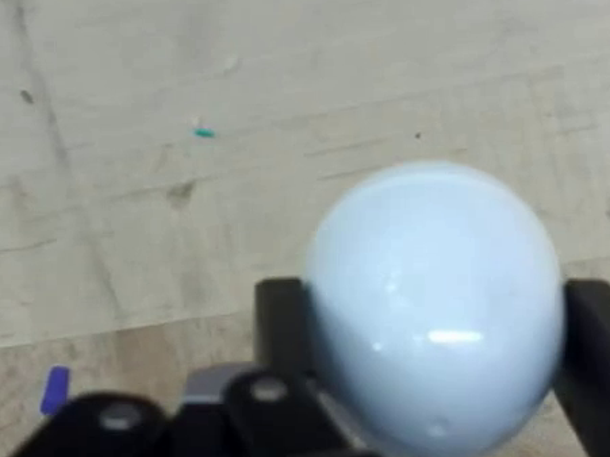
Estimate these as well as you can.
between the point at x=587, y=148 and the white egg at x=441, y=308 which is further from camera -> point at x=587, y=148
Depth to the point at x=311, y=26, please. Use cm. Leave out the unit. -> 24.9
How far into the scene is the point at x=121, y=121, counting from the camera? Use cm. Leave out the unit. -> 26.1
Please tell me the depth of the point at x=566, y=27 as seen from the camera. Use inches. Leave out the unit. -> 9.3
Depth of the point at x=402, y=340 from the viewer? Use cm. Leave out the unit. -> 15.2
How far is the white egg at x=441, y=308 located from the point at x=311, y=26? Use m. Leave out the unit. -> 0.117
